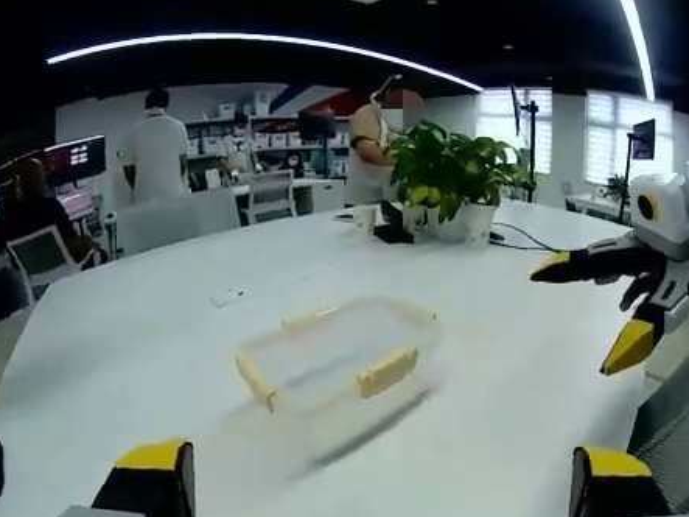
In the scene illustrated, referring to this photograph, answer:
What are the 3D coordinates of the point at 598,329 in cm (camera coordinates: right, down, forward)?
(38.2, 9.8, 38.2)

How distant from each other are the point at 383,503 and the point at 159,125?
8.800 feet

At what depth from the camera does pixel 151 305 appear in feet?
1.747

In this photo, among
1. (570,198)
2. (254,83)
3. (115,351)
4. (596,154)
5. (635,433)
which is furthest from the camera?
(254,83)

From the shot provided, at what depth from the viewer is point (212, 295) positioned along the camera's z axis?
570 millimetres

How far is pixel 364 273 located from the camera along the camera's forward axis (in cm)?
63.9

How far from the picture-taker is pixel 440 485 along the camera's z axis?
0.195 m

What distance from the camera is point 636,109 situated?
3086 mm

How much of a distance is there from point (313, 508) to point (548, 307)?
467 millimetres

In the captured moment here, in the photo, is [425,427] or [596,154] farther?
[596,154]

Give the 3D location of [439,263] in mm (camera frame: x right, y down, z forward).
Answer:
(201, 10, 682)

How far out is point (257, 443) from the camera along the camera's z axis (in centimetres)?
24.6

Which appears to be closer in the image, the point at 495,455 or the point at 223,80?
the point at 495,455

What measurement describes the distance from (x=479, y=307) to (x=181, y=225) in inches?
38.78

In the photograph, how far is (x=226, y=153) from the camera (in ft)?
15.767

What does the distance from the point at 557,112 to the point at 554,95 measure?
33.8 cm

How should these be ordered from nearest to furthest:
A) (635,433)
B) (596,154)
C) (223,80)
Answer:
(635,433) → (596,154) → (223,80)

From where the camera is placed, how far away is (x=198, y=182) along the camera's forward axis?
16.956ft

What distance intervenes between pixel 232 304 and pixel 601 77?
234.10 inches

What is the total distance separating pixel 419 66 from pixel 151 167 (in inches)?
186.10

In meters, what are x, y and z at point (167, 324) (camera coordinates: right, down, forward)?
(-0.285, 0.096, 0.464)

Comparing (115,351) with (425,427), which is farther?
(115,351)

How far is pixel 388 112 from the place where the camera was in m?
1.738
